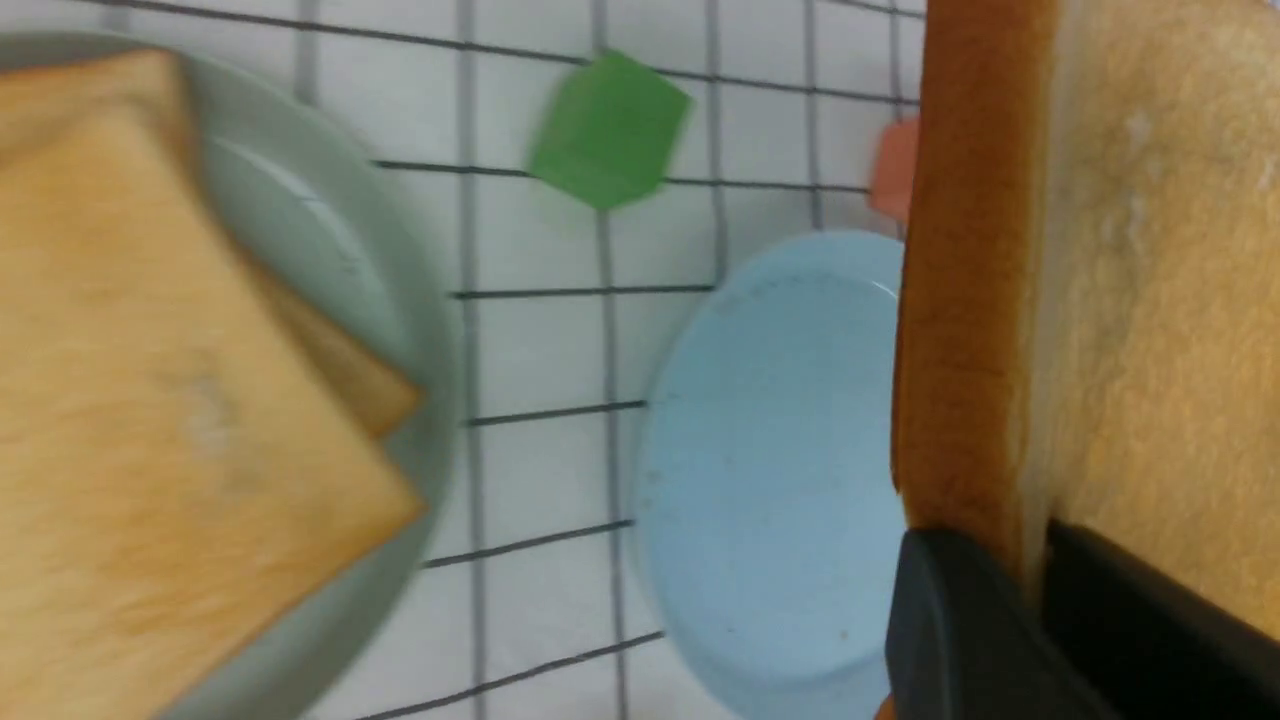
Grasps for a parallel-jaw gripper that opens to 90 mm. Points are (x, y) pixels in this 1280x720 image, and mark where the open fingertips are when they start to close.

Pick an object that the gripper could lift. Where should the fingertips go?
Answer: [[513, 93], [669, 188]]

